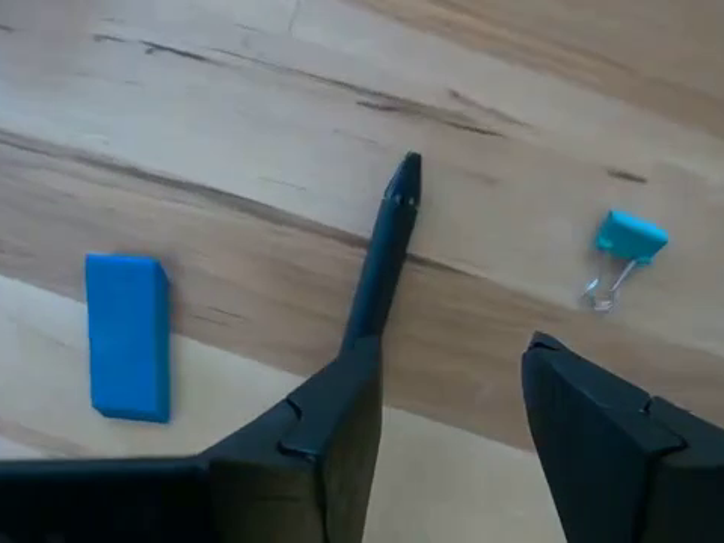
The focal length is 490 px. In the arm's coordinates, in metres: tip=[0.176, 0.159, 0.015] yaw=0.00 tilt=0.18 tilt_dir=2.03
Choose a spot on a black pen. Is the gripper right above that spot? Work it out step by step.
Black pen: at (382, 251)
Spot straight below the gripper: (459, 324)
Error right in the picture: about -0.020 m
Error up in the picture: about 0.021 m
Picture right, in the arm's axes = (cos(yaw), sin(yaw)) = (cos(0.00), sin(0.00)) = (1.000, 0.000)
Picture up, in the arm's axes = (-sin(yaw), cos(yaw)) = (0.000, 1.000)
Move = error right * picture right + error up * picture up = -0.020 * (1.000, 0.000) + 0.021 * (0.000, 1.000) = (-0.020, 0.021) m
New position = tip + move = (0.176, 0.159) + (-0.020, 0.021) = (0.156, 0.180) m
Distance to move = sqrt((-0.020)^2 + 0.021^2) = 0.029 m
Lined up (within 0.02 m)? 0.029 >= 0.02, so no
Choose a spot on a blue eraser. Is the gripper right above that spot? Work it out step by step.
Blue eraser: at (127, 332)
Spot straight below the gripper: (459, 324)
Error right in the picture: about -0.092 m
Error up in the picture: about -0.002 m
Picture right, in the arm's axes = (cos(yaw), sin(yaw)) = (cos(0.00), sin(0.00)) = (1.000, 0.000)
Picture up, in the arm's axes = (-sin(yaw), cos(yaw)) = (0.000, 1.000)
Move = error right * picture right + error up * picture up = -0.092 * (1.000, 0.000) + (-0.002) * (0.000, 1.000) = (-0.092, -0.002) m
New position = tip + move = (0.176, 0.159) + (-0.092, -0.002) = (0.084, 0.157) m
Distance to move = sqrt((-0.092)^2 + (-0.002)^2) = 0.092 m
Lined up (within 0.02 m)? 0.092 >= 0.02, so no
